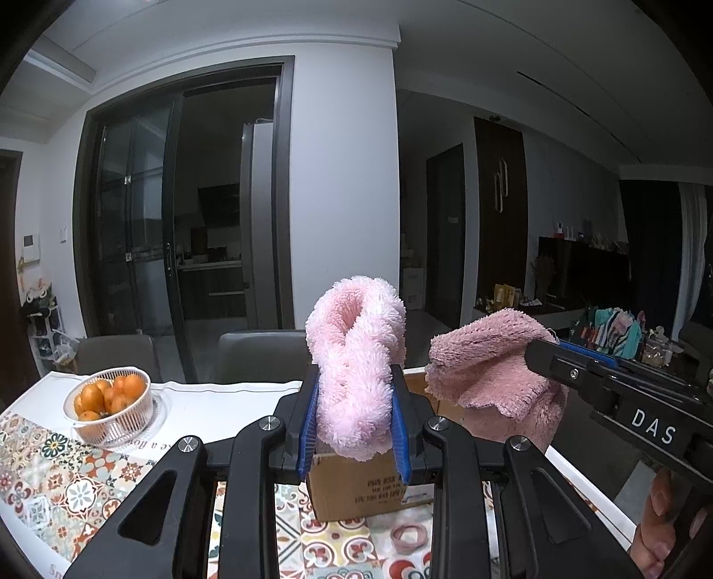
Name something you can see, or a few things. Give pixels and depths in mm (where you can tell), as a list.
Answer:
- patterned white tablecloth (67, 481)
- fluffy light-pink cloth (357, 370): 105 mm
- brown cardboard box (357, 486): 263 mm

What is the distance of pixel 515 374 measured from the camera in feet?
0.43

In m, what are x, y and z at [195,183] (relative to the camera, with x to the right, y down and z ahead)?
(-2.070, -1.566, 2.922)

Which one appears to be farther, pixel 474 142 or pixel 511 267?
pixel 511 267

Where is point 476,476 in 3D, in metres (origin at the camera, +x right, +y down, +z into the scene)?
(0.032, 0.045, 0.055)

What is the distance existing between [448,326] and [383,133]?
2383mm

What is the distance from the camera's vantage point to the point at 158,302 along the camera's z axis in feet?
4.58

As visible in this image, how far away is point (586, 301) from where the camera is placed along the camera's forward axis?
8.158 feet

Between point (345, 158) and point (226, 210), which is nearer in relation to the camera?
point (345, 158)

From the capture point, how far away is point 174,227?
1.30 metres

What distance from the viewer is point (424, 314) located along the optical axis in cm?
358.6

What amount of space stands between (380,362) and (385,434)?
0.03 meters

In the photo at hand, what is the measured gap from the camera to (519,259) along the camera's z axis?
2446 mm

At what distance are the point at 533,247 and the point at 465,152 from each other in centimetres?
123.7

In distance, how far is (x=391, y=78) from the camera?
119.3 cm

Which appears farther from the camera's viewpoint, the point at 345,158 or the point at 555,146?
the point at 555,146

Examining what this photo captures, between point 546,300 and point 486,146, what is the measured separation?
1.68 meters

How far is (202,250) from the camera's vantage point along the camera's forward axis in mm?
3250
